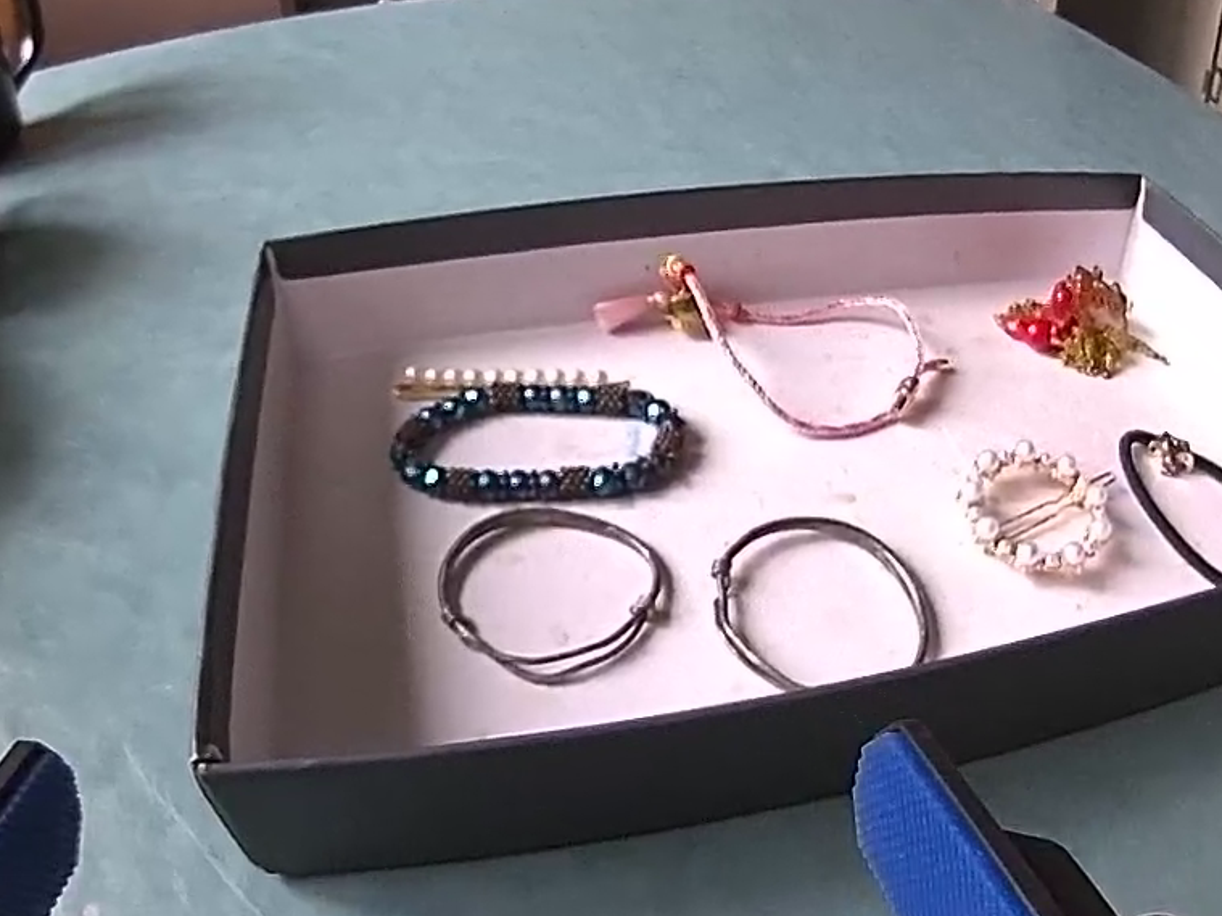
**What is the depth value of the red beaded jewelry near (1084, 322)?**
0.26 m

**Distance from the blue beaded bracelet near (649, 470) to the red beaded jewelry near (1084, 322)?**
0.15 m

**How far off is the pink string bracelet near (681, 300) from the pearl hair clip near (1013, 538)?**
0.12 m

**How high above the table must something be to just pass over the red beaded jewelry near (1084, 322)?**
0.02 m

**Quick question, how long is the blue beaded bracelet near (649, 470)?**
0.07 m

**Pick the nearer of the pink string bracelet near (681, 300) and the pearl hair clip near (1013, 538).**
the pearl hair clip

